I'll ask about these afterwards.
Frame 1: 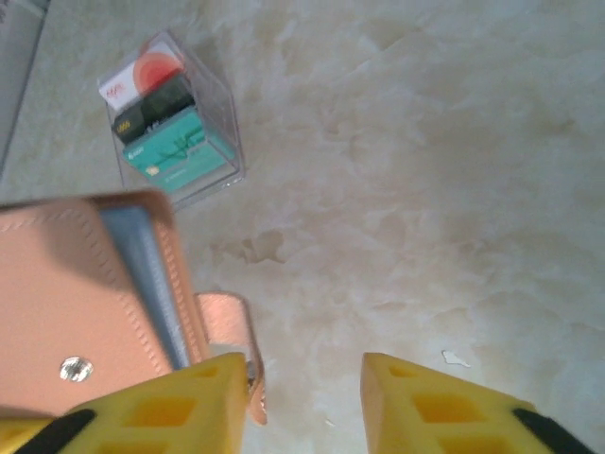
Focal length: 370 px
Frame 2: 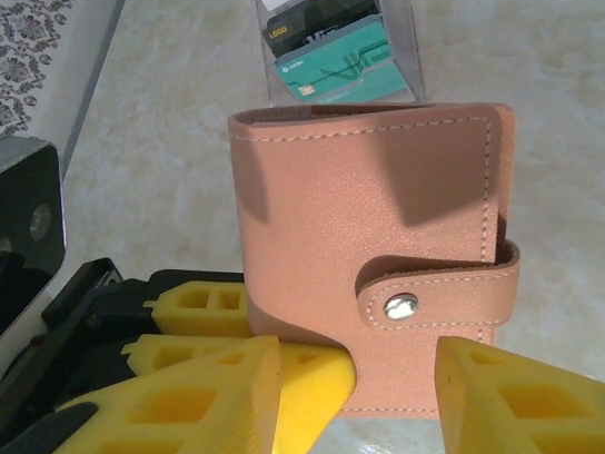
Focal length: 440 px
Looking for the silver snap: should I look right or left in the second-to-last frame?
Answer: left
